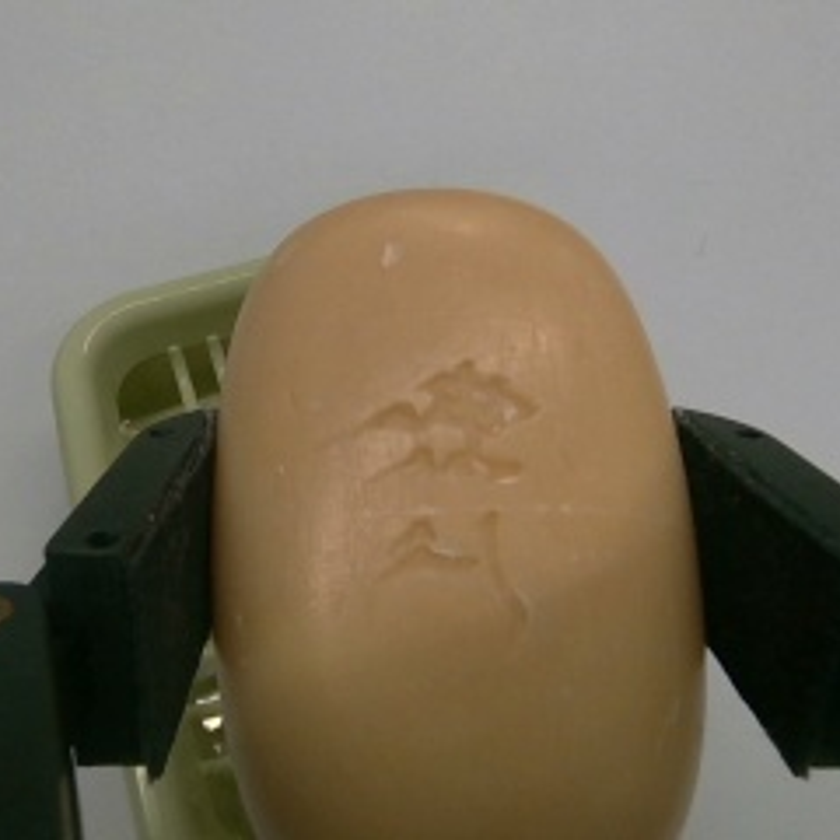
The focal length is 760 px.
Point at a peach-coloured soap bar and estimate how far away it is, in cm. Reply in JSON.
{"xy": [460, 635], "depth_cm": 7.1}
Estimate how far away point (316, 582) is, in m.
0.074
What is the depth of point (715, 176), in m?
0.227
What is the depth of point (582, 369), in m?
0.082
